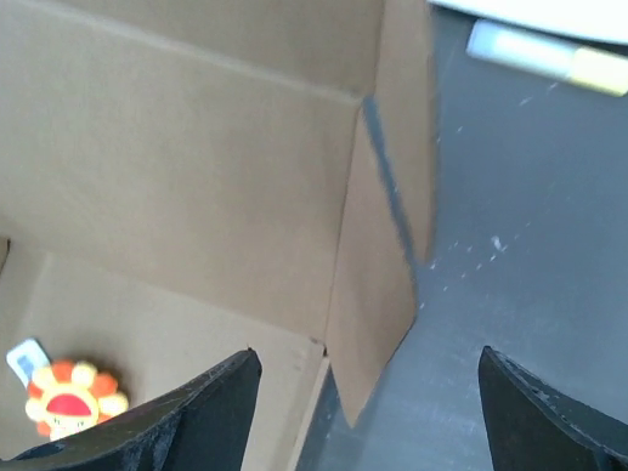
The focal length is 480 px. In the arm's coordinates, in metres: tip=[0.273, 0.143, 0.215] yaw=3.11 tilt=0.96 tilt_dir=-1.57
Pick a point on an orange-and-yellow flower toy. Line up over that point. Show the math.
Orange-and-yellow flower toy: pixel (73, 397)
Going straight down, the gripper lands at: (386, 345)
Gap right in the image ≈ -0.216 m
Gap up in the image ≈ -0.037 m
Image right, in the arm's axes = (cos(yaw), sin(yaw)) = (cos(3.11), sin(3.11)) = (-1.000, 0.032)
Image up, in the arm's axes = (-sin(yaw), cos(yaw)) = (-0.032, -1.000)
Move = gap right · image right + gap up · image up = -0.216 · (-1.000, 0.032) + (-0.037) · (-0.032, -1.000) = (0.217, 0.030) m
New position = tip + move = (0.273, 0.143) + (0.217, 0.030) = (0.490, 0.173) m
Distance to move = √(0.217² + 0.030²) = 0.219 m
Lined up already (within 0.02 m)? 0.219 ≥ 0.02, so no
